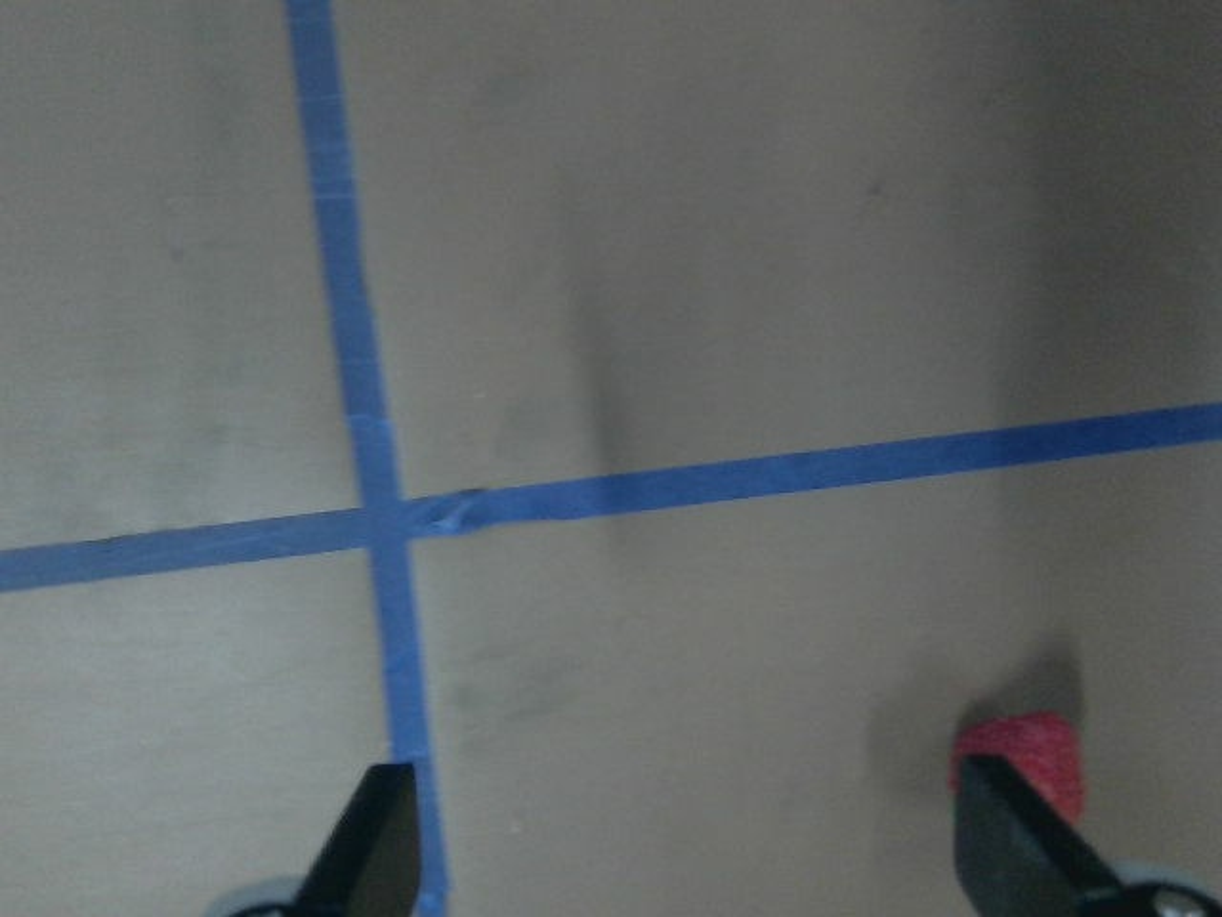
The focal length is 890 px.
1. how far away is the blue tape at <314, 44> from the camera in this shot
Approximately 19 cm
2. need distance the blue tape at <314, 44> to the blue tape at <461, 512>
Approximately 11 cm
